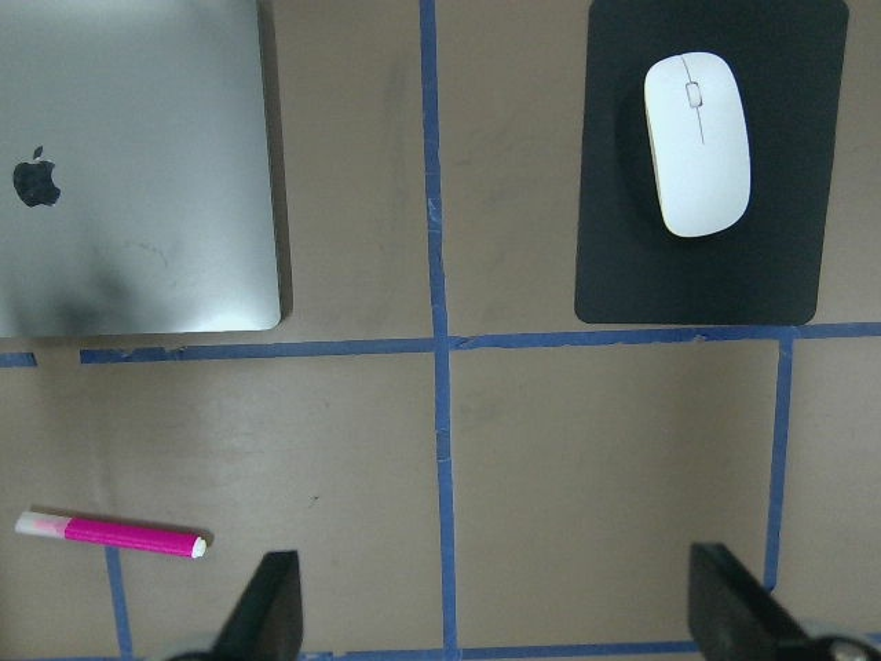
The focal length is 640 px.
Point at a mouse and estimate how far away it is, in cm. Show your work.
Position in the image: (695, 120)
Opposite edges: (686, 54), (712, 233)
Size in the image = sqrt((712 - 686)^2 + (233 - 54)^2) = 181 px
Real size ≈ 11.2 cm
Distance = focal length * real size / size in the image = 640 * 11.2 / 181 = 39.6 cm
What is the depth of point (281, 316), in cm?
43.7
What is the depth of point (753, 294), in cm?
43.3
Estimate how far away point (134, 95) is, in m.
0.406
